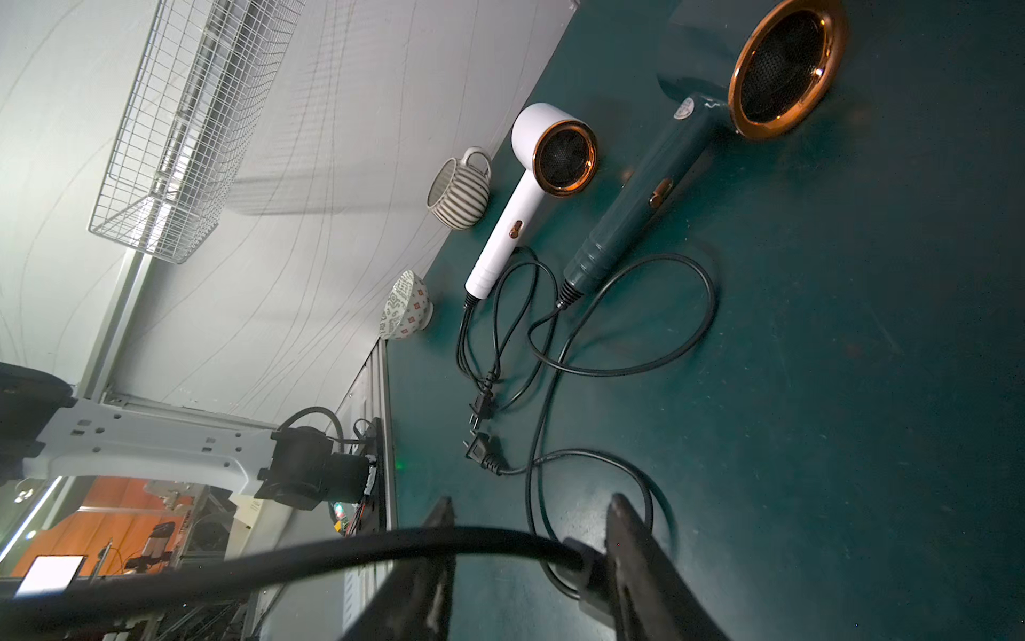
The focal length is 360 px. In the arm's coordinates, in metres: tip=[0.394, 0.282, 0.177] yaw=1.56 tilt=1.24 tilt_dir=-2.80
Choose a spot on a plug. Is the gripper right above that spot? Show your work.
Plug: pixel (587, 567)
Spot straight below the gripper: (750, 559)
Gap right in the picture ~ 0.008 m, ignoring height (the point only appears left of the landing spot because of the viewpoint)
Gap up in the picture ~ -0.010 m
Picture right, in the arm's axes = (cos(yaw), sin(yaw)) = (cos(1.56), sin(1.56)) = (0.011, 1.000)
Picture up, in the arm's axes = (-sin(yaw), cos(yaw)) = (-1.000, 0.011)
Move = gap right * picture right + gap up * picture up = 0.008 * (0.011, 1.000) + (-0.010) * (-1.000, 0.011) = (0.010, 0.008) m
Goal = tip + move = (0.394, 0.282) + (0.010, 0.008) = (0.404, 0.290) m
Length of the move = sqrt(0.010**2 + 0.008**2) = 0.013 m
Lined up (within 0.02 m)? 0.013 < 0.02, so yes
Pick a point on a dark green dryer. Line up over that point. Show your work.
Dark green dryer: pixel (665, 184)
Spot straight below the gripper: (750, 559)
Gap right in the picture ~ 0.028 m, ignoring height (the point only appears left of the landing spot because of the viewpoint)
Gap up in the picture ~ 0.234 m
Picture right, in the arm's axes = (cos(yaw), sin(yaw)) = (cos(1.56), sin(1.56)) = (0.011, 1.000)
Picture up, in the arm's axes = (-sin(yaw), cos(yaw)) = (-1.000, 0.011)
Move = gap right * picture right + gap up * picture up = 0.028 * (0.011, 1.000) + 0.234 * (-1.000, 0.011) = (-0.234, 0.031) m
Goal = tip + move = (0.394, 0.282) + (-0.234, 0.031) = (0.160, 0.313) m
Length of the move = sqrt((-0.234)**2 + 0.031**2) = 0.236 m
Lined up before moving (within 0.02 m)? 0.236 >= 0.02, so no
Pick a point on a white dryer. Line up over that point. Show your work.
White dryer: pixel (531, 184)
Spot straight below the gripper: (750, 559)
Gap right in the picture ~ -0.109 m
Gap up in the picture ~ 0.360 m
Picture right, in the arm's axes = (cos(yaw), sin(yaw)) = (cos(1.56), sin(1.56)) = (0.011, 1.000)
Picture up, in the arm's axes = (-sin(yaw), cos(yaw)) = (-1.000, 0.011)
Move = gap right * picture right + gap up * picture up = -0.109 * (0.011, 1.000) + 0.360 * (-1.000, 0.011) = (-0.361, -0.105) m
Goal = tip + move = (0.394, 0.282) + (-0.361, -0.105) = (0.033, 0.177) m
Length of the move = sqrt((-0.361)**2 + (-0.105)**2) = 0.376 m
Lined up before moving (within 0.02 m)? 0.376 >= 0.02, so no
